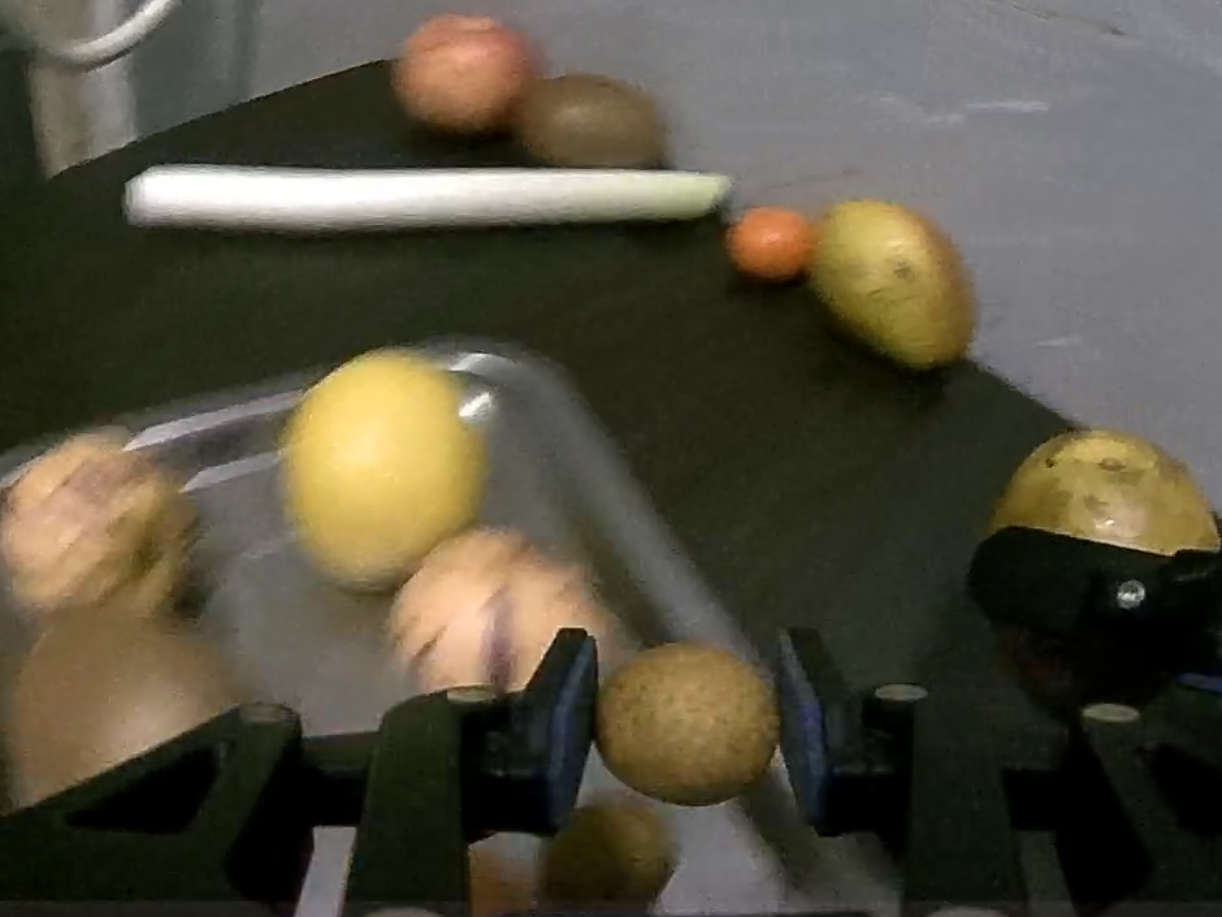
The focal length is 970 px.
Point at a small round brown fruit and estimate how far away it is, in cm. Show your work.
Location: (687, 722)
Endpoints: (688, 641), (688, 807)
Apparent size = 807 − 641 = 166 px
Physical size ≈ 2.5 cm
Depth = focal length × physical size ÷ apparent size = 970 × 2.5 ÷ 166 = 14.6 cm
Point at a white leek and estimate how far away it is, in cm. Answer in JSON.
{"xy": [417, 195], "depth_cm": 36.5}
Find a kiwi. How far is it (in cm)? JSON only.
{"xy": [593, 117], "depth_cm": 39.1}
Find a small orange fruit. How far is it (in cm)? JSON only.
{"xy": [771, 241], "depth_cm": 37.1}
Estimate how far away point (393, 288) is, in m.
0.351
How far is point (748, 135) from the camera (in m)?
0.397
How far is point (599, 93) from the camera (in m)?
0.395
